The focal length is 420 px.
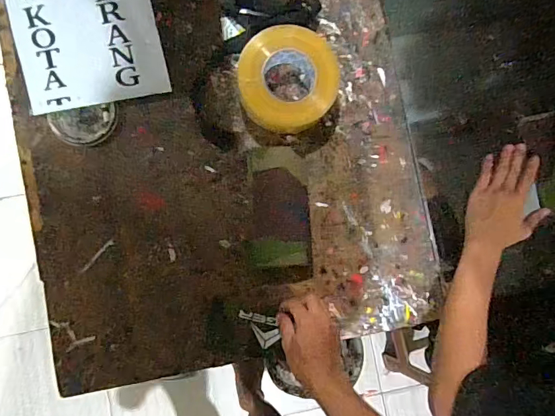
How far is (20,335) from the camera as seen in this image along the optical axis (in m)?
1.227

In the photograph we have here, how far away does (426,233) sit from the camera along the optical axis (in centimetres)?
67.8

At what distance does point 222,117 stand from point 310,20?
22.3 centimetres

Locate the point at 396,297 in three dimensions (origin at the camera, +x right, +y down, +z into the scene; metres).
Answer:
(0.188, 0.142, 0.665)

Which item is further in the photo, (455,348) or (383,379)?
(383,379)

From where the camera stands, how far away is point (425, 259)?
2.220 ft

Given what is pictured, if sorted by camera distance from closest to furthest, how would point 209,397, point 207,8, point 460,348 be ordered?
point 460,348 → point 207,8 → point 209,397

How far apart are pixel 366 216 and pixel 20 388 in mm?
1143

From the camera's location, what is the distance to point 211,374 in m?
1.249

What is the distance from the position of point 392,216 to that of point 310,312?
0.217m

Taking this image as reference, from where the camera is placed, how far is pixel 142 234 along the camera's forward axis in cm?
63.9

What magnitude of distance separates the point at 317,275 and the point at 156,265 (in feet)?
0.811

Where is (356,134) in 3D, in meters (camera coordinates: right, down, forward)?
(0.128, -0.119, 0.679)

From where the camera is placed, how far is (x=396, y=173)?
2.238 ft

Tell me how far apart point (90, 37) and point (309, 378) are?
1.852 ft

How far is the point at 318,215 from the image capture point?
0.659 metres

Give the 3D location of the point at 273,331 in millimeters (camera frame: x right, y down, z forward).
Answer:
(-7, 187, 637)

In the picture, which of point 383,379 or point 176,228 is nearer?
point 176,228

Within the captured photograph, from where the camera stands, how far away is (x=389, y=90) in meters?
0.697

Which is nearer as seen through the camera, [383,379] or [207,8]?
[207,8]

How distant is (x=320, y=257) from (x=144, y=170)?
0.303 meters

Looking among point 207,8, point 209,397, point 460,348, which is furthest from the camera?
point 209,397

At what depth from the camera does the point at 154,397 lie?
1225 mm
